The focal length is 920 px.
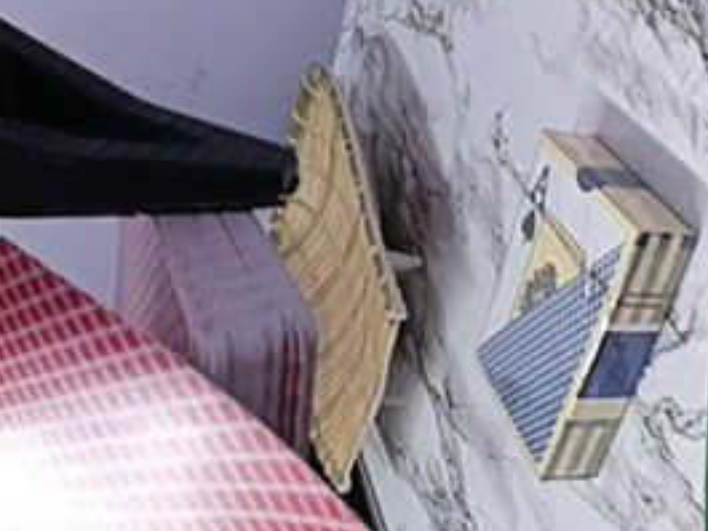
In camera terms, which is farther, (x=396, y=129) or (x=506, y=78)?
(x=396, y=129)

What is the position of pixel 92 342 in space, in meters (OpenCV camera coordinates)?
(-0.030, 0.009, 0.103)

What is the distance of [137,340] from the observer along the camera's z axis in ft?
0.324

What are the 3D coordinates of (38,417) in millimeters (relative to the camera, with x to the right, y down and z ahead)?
(-40, 20, 112)

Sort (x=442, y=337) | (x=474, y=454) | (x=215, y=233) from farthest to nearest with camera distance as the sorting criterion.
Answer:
(x=442, y=337), (x=474, y=454), (x=215, y=233)

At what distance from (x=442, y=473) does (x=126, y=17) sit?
37.4 cm

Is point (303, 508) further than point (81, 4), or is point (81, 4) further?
point (81, 4)

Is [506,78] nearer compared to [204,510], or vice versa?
[204,510]

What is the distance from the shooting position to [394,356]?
0.461m

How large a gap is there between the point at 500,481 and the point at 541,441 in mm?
75

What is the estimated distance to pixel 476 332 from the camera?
37.2 cm

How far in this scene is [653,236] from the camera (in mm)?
234

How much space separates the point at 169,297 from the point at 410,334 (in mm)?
336

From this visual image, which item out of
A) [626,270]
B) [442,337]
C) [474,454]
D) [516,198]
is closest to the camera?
[626,270]

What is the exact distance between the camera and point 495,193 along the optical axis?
36.0 centimetres

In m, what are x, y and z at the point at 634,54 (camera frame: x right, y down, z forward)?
(0.086, -0.064, 0.268)

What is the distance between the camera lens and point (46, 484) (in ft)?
0.373

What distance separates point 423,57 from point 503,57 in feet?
0.297

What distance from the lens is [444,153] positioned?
1.345 ft

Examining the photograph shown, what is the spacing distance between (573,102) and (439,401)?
0.513 feet

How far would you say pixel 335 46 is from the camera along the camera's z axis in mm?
639

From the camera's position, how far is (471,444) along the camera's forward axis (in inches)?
14.65
